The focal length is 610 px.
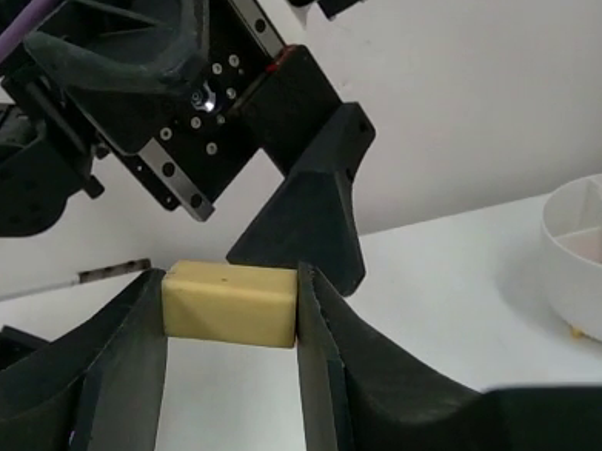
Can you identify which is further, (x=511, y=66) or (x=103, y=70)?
(x=511, y=66)

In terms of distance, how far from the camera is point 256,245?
0.801 ft

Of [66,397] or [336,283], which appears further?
[336,283]

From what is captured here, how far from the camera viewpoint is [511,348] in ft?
1.765

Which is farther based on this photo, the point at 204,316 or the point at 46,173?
the point at 46,173

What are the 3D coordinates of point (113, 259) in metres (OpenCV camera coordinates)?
(-0.236, 0.042, 0.751)

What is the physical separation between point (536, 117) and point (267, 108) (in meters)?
0.532

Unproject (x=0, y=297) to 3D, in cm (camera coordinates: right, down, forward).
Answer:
(-38.5, 9.3, 75.5)

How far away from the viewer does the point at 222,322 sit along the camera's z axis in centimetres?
13.4

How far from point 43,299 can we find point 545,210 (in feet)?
1.854

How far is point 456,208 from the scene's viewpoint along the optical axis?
76.4cm

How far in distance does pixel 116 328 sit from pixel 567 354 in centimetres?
49.8

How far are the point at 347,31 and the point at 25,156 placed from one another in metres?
0.427

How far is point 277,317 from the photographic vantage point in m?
0.132

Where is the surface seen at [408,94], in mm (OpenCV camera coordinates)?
(119, -146, 684)

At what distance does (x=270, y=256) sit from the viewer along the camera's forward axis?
0.235m

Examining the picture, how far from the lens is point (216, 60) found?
267 mm

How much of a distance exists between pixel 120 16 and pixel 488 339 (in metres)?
0.451

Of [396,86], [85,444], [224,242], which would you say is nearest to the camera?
[85,444]

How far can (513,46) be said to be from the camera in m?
0.671

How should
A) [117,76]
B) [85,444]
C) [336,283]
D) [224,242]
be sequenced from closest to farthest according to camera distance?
[85,444], [117,76], [336,283], [224,242]

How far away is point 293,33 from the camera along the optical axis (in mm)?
286

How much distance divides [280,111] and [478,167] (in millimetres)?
510
